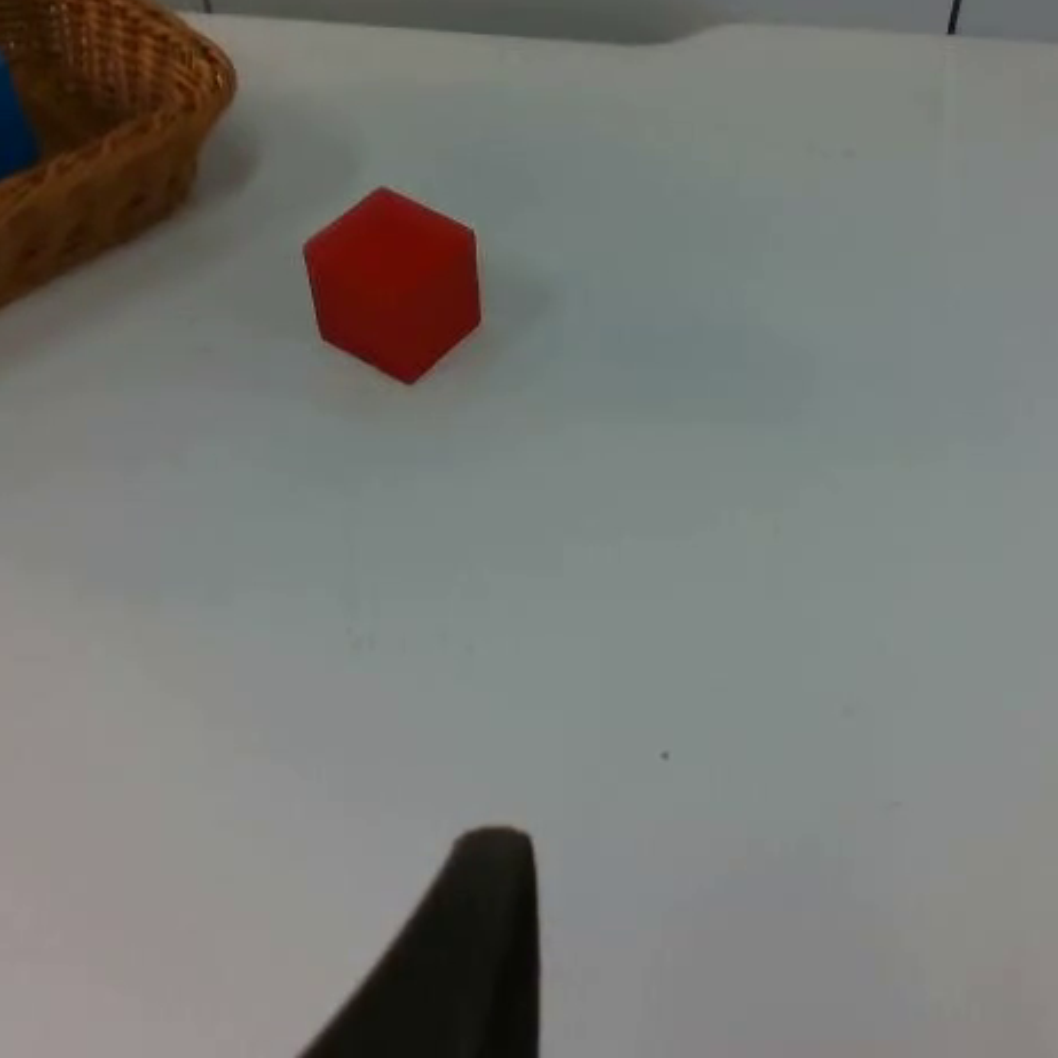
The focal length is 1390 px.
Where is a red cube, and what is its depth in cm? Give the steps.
Position in the image: (395, 266)
Edges: (308, 240), (476, 324)
Size in pixels = sqrt((476 - 308)^2 + (324 - 240)^2) = 188 px
True size: about 7.6 cm
Distance = focal length * true size / size in pixels = 1390 * 7.6 / 188 = 56.2 cm
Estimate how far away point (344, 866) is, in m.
0.421
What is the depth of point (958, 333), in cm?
58.1
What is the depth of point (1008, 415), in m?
0.548
